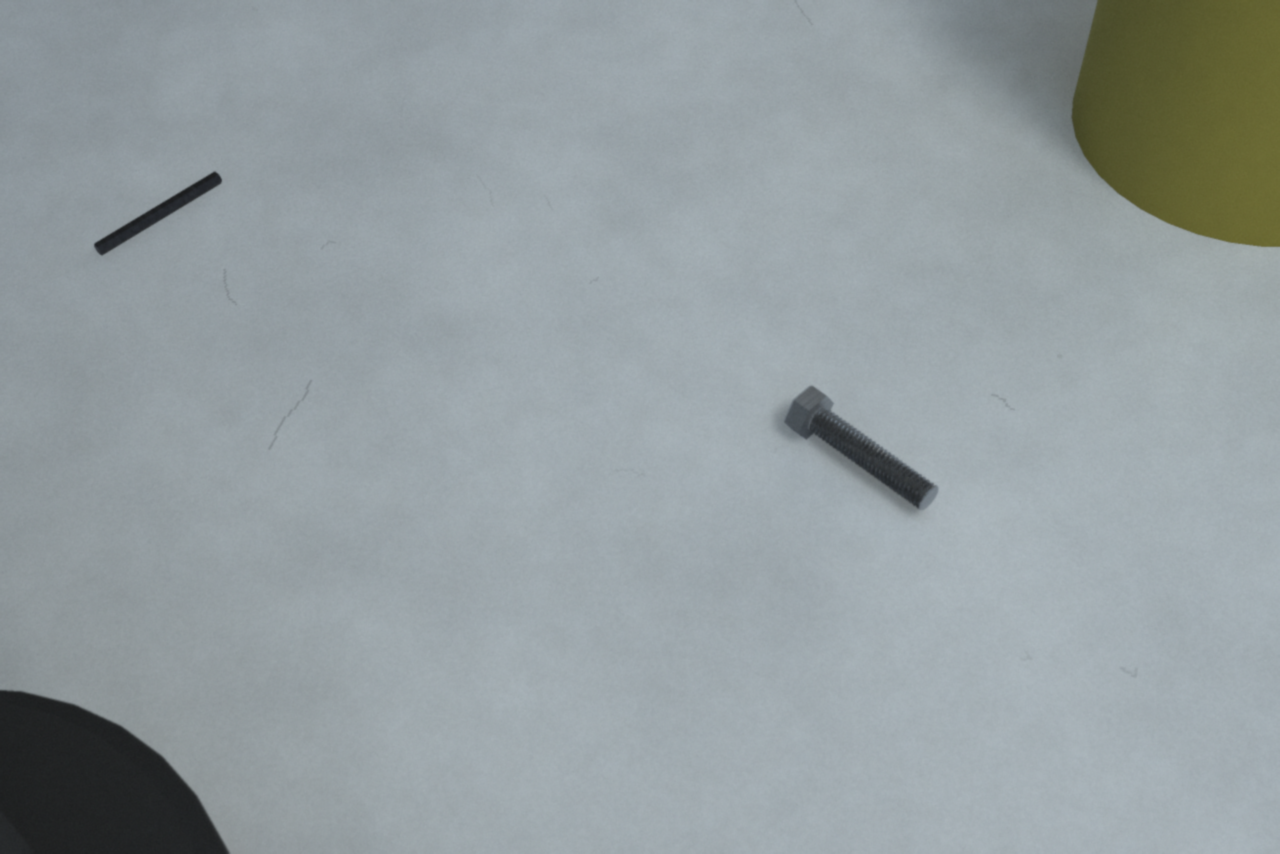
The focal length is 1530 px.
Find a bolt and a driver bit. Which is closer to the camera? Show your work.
Bolt: pixel (857, 447), depth: about 30.3 cm
Driver bit: pixel (157, 213), depth: about 35.5 cm
Comparison: 30.3 < 35.5
Closer: bolt
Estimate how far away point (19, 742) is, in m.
0.235
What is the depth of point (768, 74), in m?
0.385
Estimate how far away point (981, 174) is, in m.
0.361
